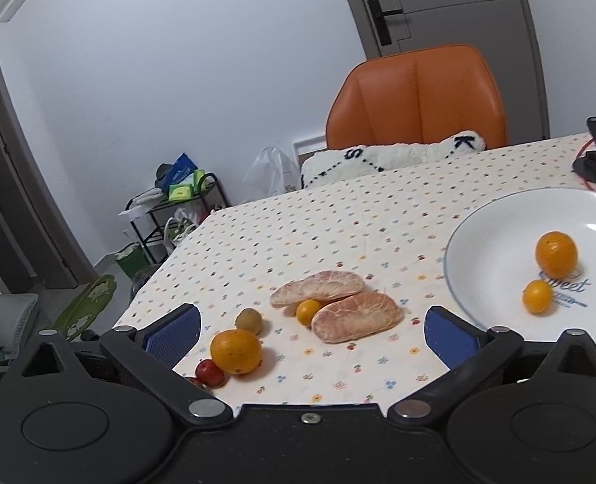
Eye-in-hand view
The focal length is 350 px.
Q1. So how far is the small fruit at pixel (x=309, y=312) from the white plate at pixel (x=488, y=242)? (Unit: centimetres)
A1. ~17.5 centimetres

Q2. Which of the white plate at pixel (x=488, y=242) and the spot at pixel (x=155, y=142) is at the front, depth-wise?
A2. the white plate at pixel (x=488, y=242)

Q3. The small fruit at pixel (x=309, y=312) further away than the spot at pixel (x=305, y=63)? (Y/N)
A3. N

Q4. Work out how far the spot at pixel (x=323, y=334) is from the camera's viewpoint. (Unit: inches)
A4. ~11.3 inches

